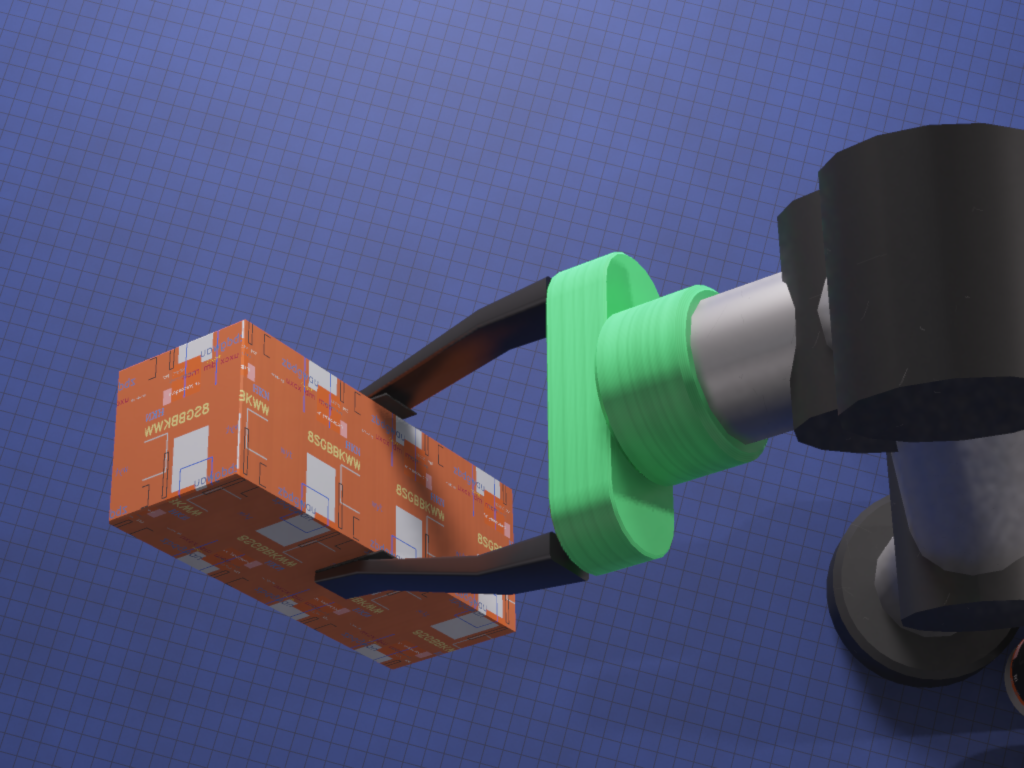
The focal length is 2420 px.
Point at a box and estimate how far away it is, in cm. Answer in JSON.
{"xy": [301, 492], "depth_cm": 98.9}
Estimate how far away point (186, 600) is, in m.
1.312
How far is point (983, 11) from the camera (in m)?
1.413
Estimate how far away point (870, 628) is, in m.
1.274
